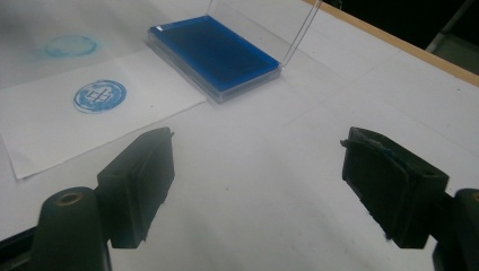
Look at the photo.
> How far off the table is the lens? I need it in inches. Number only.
6.1
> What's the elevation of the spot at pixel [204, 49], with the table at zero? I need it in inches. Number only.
0.6
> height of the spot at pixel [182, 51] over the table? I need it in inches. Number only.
0.6
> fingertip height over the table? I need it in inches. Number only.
2.7
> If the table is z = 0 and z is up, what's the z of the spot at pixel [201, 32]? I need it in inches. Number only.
0.6
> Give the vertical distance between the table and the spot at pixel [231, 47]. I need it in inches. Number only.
0.6
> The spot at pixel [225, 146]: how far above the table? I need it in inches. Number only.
0.0
